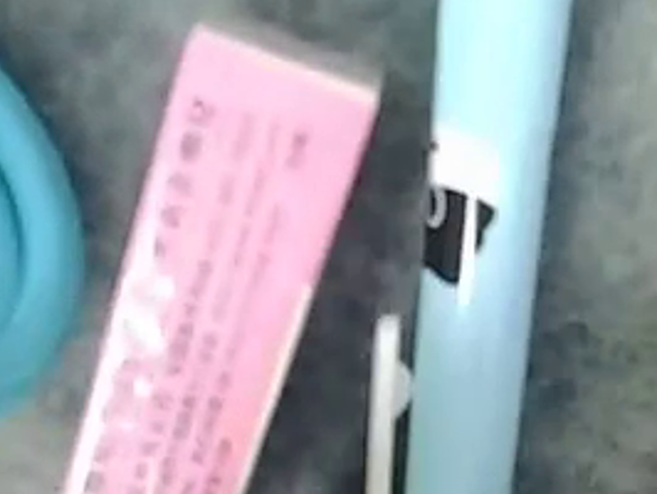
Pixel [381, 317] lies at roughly 4.4 in from the camera.
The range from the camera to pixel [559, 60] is 3.7 in.
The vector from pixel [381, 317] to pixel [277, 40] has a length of 1.1 in.
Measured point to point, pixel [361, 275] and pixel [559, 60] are 1.2 in apart.
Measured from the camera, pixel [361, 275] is 4.4 in away.
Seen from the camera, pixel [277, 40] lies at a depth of 3.9 in.
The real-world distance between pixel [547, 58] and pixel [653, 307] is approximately 1.1 in.
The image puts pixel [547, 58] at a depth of 3.7 in.
